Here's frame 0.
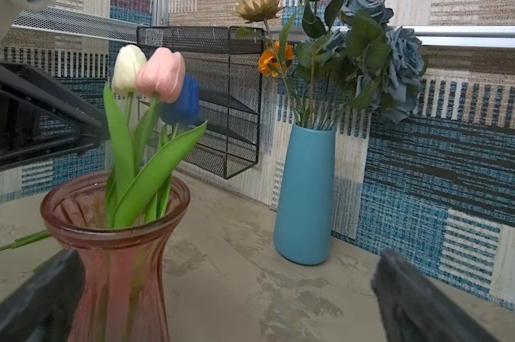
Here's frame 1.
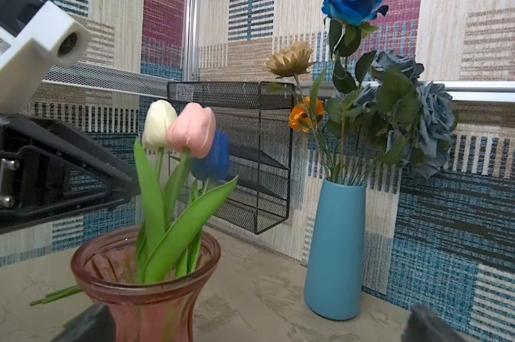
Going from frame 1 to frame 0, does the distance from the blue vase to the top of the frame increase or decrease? decrease
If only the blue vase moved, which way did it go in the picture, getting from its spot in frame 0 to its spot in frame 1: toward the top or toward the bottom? toward the bottom
